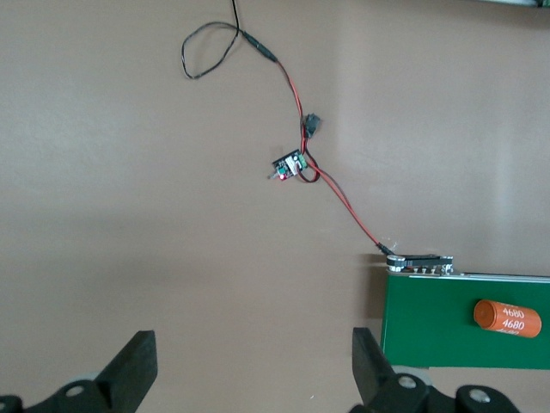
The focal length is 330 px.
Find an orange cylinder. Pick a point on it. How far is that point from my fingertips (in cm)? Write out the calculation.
Where the fingertips would meet: at (256, 336), depth ≈ 16.4 cm
Orange cylinder: at (501, 317), depth ≈ 50.8 cm
Ahead = object depth − fingertip depth = 50.8 − 16.4 = 34.4 cm
Right of the fingertips ≈ 35.5 cm
Down from the fingertips ≈ 10.3 cm
Distance = √(ahead² + right² + down²) = √(34.4² + 35.5² + 10.3²) = 50.5 cm
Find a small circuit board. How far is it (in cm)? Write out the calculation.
Position in the image: (287, 167)
Edges: (274, 173), (304, 158)
Size in the image = √((304 − 274)² + (173 − 158)²) = 34 px
True size ≈ 5.5 cm
Depth = focal length × true size / size in the image = 330 × 5.5 / 34 = 53.4 cm
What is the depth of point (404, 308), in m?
0.526
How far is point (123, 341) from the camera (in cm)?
57.0
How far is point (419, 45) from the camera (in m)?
0.554
